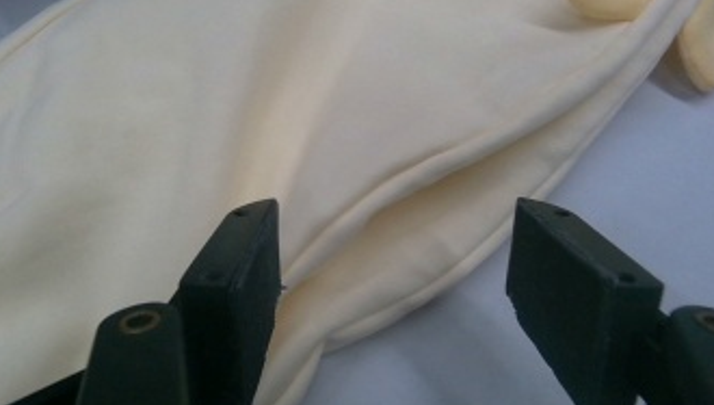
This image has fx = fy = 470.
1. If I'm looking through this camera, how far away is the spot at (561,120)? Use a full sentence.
The estimated depth of the spot at (561,120) from the camera is 14.9 centimetres.
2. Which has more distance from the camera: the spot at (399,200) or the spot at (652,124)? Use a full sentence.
Between the spot at (652,124) and the spot at (399,200), the greater distance from the camera belongs to the spot at (652,124).
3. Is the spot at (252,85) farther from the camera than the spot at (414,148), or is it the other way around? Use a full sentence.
Between the spot at (252,85) and the spot at (414,148), the object deeper in the scene is the spot at (252,85).
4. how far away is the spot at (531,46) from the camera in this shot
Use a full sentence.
Seen from the camera, the spot at (531,46) lies at a depth of 15.5 centimetres.
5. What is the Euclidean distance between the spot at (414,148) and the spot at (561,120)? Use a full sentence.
The vector from the spot at (414,148) to the spot at (561,120) has a length of 4.9 centimetres.
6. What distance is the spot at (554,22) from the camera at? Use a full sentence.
From the look of it, the spot at (554,22) is 16.0 centimetres from the camera.
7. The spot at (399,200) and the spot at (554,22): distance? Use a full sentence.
Between the spot at (399,200) and the spot at (554,22), the distance is 8.5 centimetres.
